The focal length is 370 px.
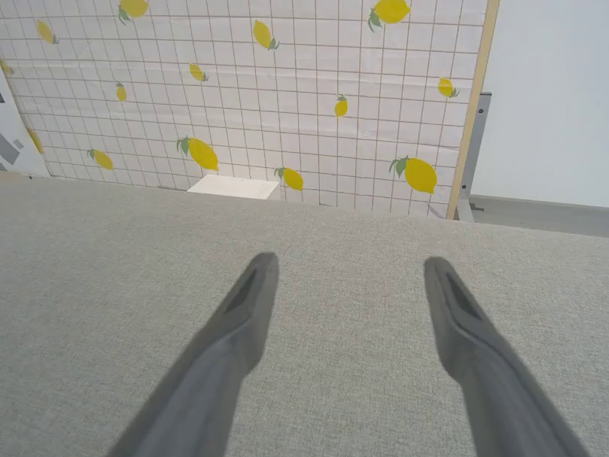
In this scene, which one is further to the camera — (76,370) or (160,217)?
(160,217)

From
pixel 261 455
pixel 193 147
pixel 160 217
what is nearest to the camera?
pixel 261 455

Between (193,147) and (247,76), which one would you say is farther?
(193,147)

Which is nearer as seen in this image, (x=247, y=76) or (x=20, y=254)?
(x=20, y=254)

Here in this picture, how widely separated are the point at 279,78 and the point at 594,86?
705 millimetres

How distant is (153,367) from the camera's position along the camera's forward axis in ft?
0.81

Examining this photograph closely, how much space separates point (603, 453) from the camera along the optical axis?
0.19 meters

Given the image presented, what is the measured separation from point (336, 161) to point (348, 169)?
0.03 m

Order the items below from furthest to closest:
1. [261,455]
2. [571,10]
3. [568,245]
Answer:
[571,10] > [568,245] > [261,455]

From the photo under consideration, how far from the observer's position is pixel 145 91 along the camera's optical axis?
36.62 inches

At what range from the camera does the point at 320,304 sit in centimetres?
28.8

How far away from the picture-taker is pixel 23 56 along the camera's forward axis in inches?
38.27

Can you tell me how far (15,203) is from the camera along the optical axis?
0.47 m

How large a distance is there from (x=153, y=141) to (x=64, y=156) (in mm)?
324

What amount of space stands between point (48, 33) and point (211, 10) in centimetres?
44.3

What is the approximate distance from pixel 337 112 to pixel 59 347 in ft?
2.26

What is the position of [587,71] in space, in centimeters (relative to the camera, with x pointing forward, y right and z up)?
(76.0, 62.7, 35.0)

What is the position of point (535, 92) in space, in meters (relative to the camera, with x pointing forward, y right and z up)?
(0.812, 0.535, 0.317)

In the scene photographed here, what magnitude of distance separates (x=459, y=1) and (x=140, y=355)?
0.74 meters

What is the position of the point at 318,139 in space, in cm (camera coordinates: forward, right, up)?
(86.5, 3.2, 20.7)

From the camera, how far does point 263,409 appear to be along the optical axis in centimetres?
22.0

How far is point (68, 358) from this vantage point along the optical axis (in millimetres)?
259

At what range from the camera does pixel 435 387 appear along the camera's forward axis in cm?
22.6
